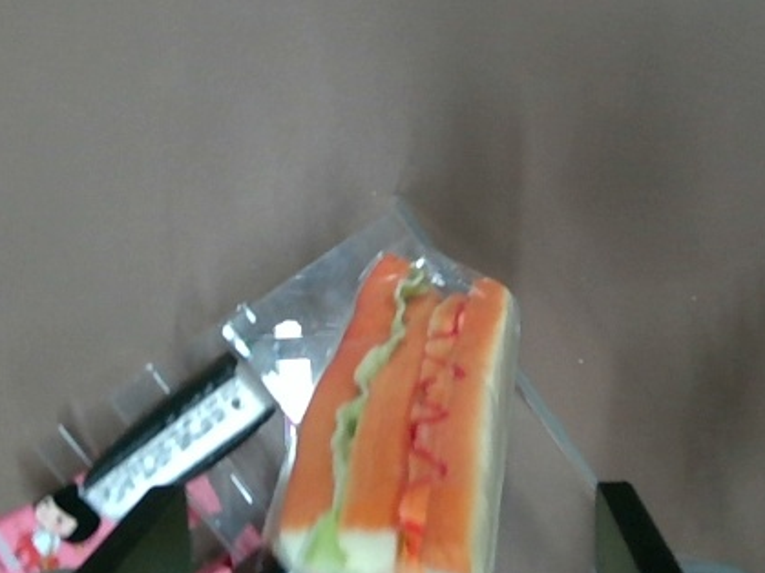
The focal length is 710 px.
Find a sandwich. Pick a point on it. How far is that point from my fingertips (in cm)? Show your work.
Where the fingertips would meet: at (398, 490), depth ≈ 15.5 cm
Sandwich: at (387, 526), depth ≈ 14.6 cm
Forward = object depth − fingertip depth = 14.6 − 15.5 = -0.9 cm
Right of the fingertips ≈ -0.2 cm
Down from the fingertips ≈ 0.4 cm
Distance = √(forward² + right² + down²) = √((-0.9)² + (-0.2)² + 0.4²) = 1.0 cm
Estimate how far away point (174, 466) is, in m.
0.262
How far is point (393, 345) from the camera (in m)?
0.194
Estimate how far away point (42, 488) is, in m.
0.409
